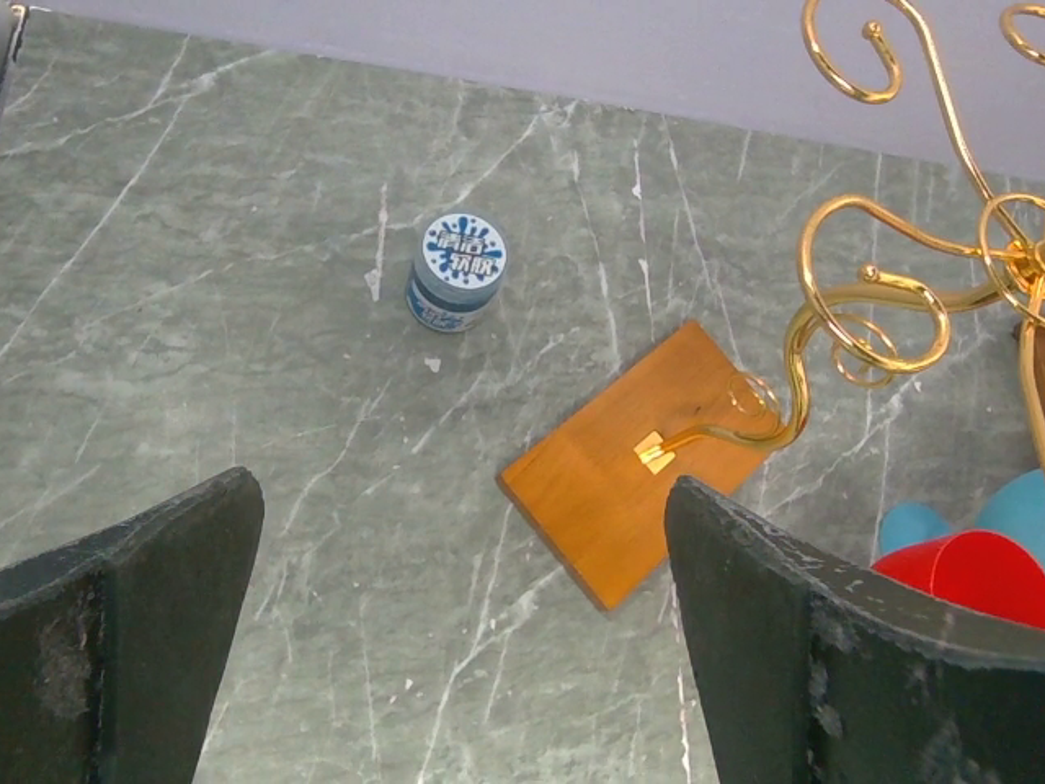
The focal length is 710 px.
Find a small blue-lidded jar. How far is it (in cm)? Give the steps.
Location: (459, 265)
Edges: (439, 331), (475, 216)
Size in pixels = sqrt((475 - 439)^2 + (331 - 216)^2) = 121 px
Actual size ≈ 8.7 cm
Depth = focal length * actual size / size in pixels = 710 * 8.7 / 121 = 51.0 cm
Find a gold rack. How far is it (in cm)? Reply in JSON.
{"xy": [1032, 268], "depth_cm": 24.8}
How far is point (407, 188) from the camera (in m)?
0.567
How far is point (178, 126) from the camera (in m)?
0.537
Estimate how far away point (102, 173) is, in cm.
51.1
